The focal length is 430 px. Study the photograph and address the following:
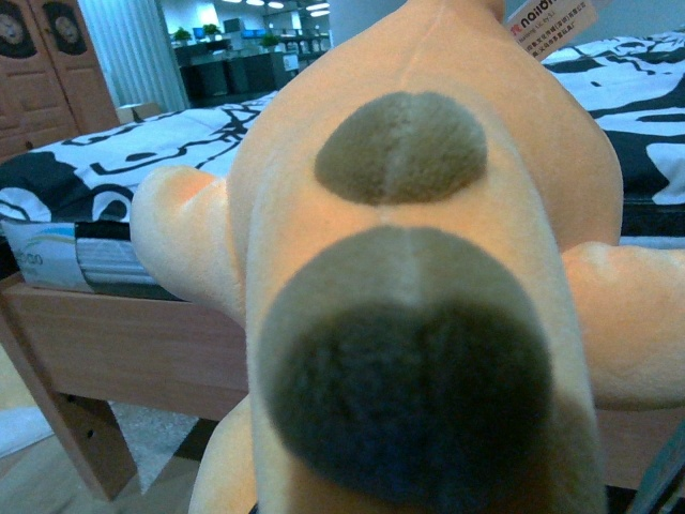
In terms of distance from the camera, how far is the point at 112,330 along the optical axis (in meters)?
0.515

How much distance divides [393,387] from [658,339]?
0.061 metres

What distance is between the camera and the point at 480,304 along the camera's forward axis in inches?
4.06

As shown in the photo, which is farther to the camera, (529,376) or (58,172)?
(58,172)

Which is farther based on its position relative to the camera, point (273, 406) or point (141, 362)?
point (141, 362)

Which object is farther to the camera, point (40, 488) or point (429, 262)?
point (40, 488)

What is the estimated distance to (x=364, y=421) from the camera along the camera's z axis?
3.80 inches

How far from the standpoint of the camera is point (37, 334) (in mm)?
565

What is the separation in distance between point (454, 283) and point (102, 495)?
33.56 inches

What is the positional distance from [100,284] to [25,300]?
137 mm

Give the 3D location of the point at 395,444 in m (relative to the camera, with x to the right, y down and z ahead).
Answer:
(0.012, 0.041, 0.095)

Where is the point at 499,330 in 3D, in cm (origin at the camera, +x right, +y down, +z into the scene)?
(3.8, 1.6, 10.2)

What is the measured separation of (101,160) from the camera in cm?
49.6

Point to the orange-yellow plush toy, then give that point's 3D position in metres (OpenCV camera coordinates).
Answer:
(428, 267), at (0.021, 0.001, 0.105)

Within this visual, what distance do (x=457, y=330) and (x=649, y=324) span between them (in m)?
0.043

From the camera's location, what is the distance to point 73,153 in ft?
1.694

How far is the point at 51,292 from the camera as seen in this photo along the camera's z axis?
20.53 inches

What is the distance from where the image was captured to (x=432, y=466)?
96 millimetres
